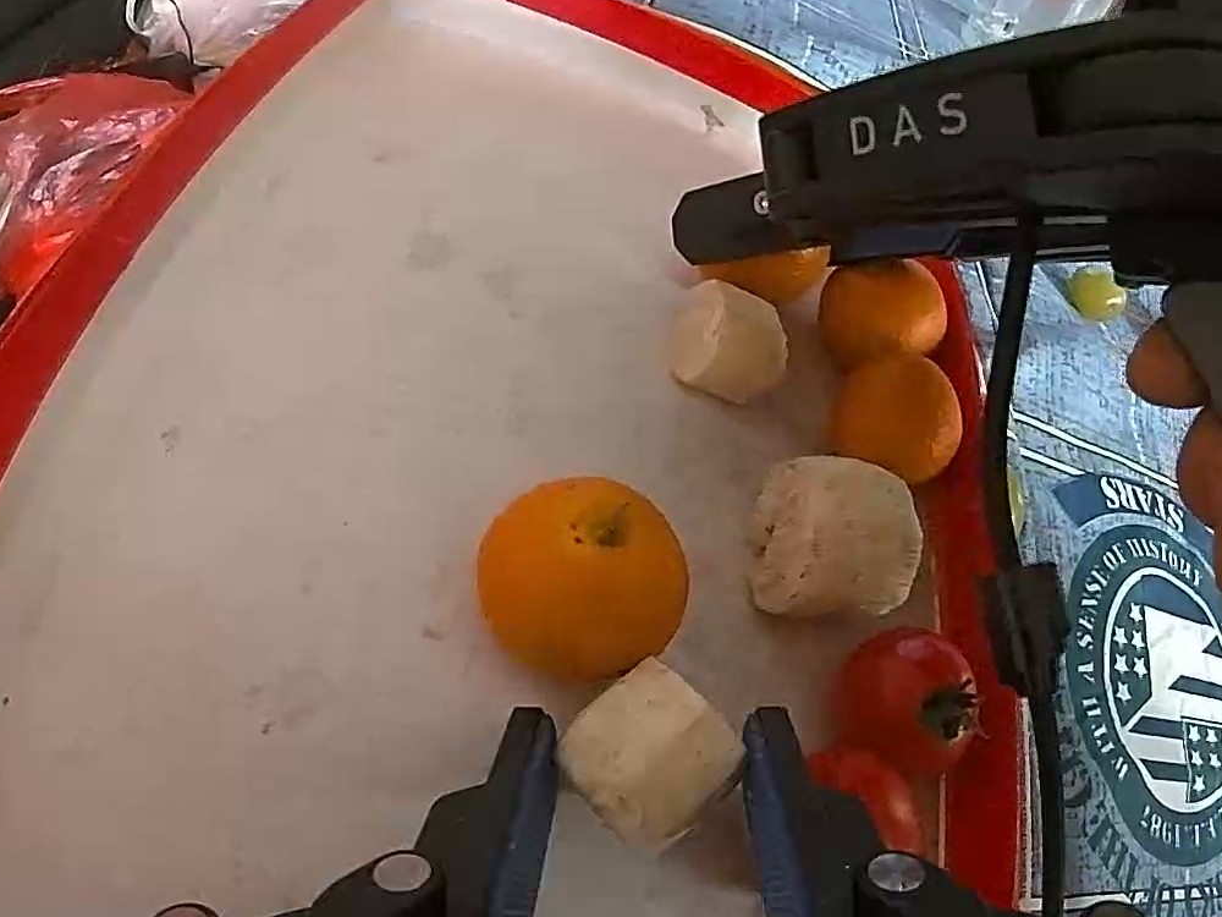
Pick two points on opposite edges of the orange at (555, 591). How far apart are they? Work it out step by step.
True size ≈ 3.4 cm
Edge pixels: (489, 625), (674, 532)
Size in the image = √((674 − 489)² + (625 − 532)²) = 207 px
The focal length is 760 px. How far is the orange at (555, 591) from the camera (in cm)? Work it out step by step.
Distance from the camera = focal length × true size ÷ size in the image = 760 × 3.4 ÷ 207 = 12.5 cm
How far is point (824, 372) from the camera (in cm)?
19.8
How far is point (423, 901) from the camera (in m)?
0.07
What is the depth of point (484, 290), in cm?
16.9
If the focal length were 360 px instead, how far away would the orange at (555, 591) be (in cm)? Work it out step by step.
Distance from the camera = focal length × true size ÷ size in the image = 360 × 3.4 ÷ 207 = 5.9 cm
